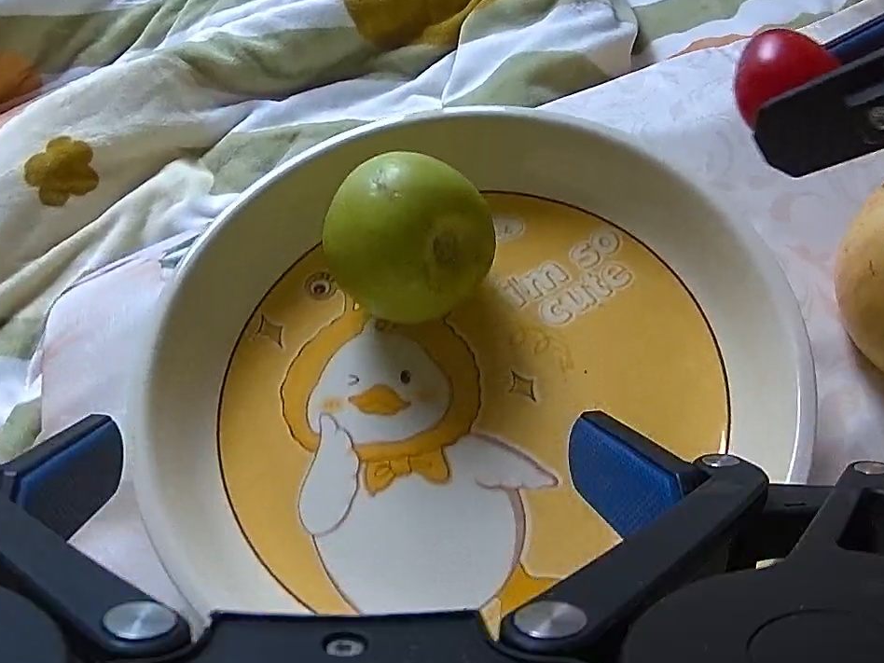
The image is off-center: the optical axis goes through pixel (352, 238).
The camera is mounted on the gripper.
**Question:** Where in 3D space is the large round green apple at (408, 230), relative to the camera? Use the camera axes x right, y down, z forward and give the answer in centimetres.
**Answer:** (1.8, -0.9, 19.4)

